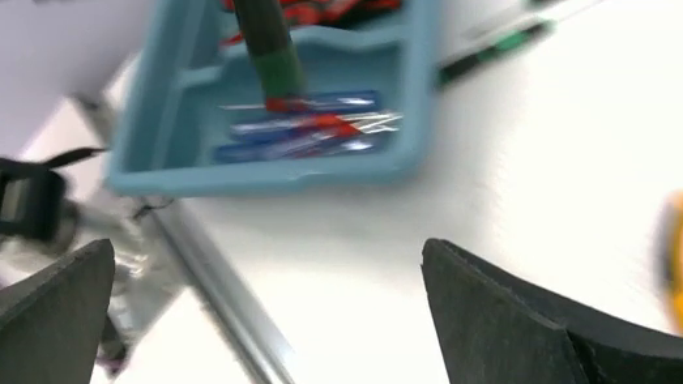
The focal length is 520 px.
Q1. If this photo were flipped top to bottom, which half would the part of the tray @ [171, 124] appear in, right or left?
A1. left

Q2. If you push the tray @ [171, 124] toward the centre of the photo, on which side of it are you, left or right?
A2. left

